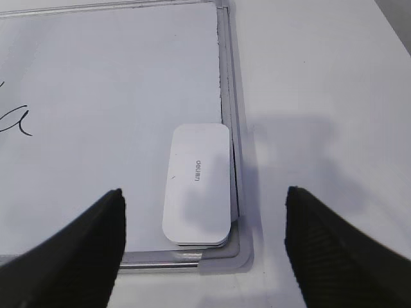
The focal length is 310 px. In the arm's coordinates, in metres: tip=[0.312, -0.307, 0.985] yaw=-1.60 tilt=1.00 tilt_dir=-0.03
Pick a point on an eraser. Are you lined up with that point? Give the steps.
Eraser: pixel (197, 183)
Going straight down, the gripper lands at: (200, 285)
Error right in the picture ~ -0.003 m
Error up in the picture ~ 0.084 m
Picture right, in the arm's axes = (cos(yaw), sin(yaw)) = (cos(-1.60), sin(-1.60)) = (-0.029, -1.000)
Picture up, in the arm's axes = (-sin(yaw), cos(yaw)) = (1.000, -0.029)
Move = error right * picture right + error up * picture up = -0.003 * (-0.029, -1.000) + 0.084 * (1.000, -0.029) = (0.084, 0.001) m
Goal = tip + move = (0.312, -0.307) + (0.084, 0.001) = (0.396, -0.306) m
Length of the move = sqrt(0.084**2 + 0.001**2) = 0.084 m
Lined up (within 0.02 m)? 0.084 >= 0.02, so no
